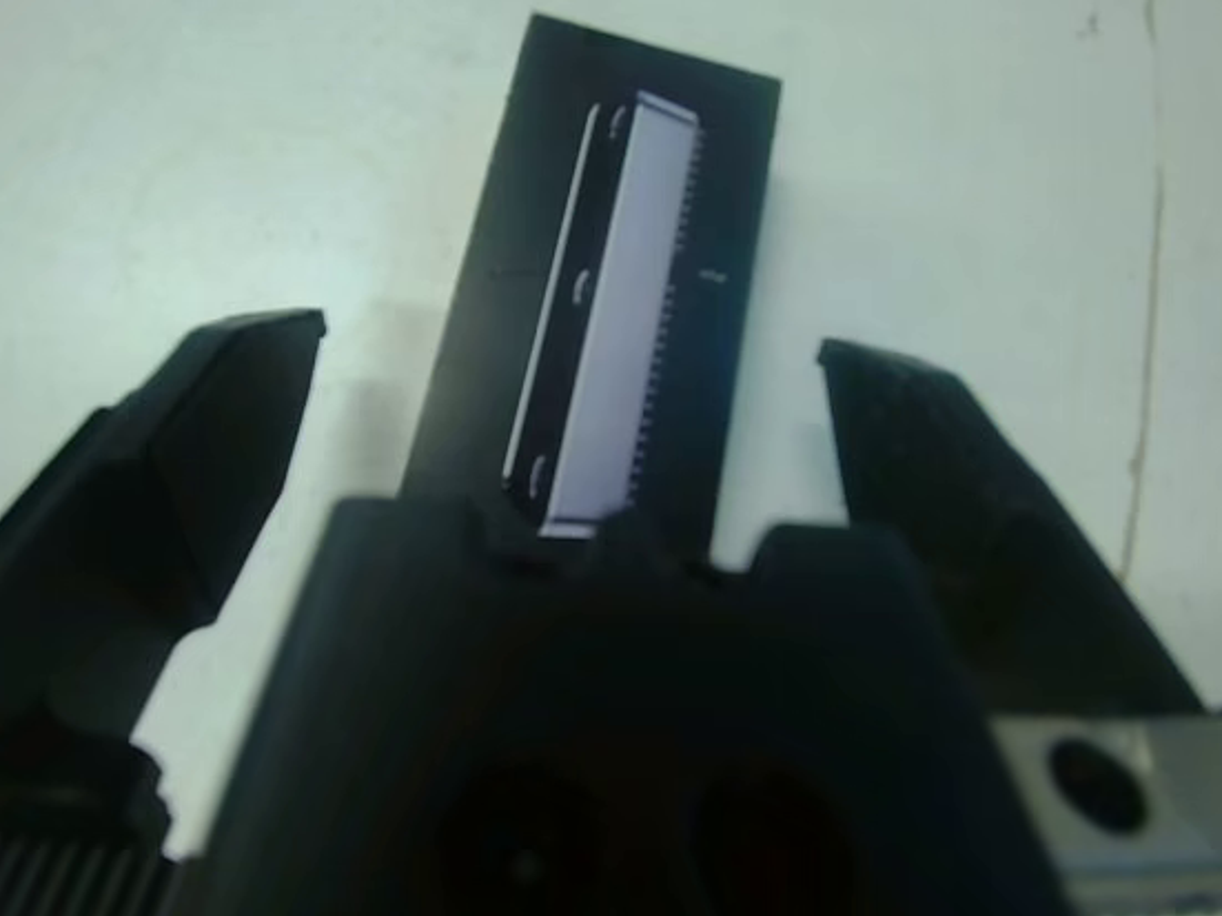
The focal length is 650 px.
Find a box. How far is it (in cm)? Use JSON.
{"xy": [591, 349], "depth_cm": 11.7}
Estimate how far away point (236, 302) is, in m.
0.137
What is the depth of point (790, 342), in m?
0.151
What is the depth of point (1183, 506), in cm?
15.4
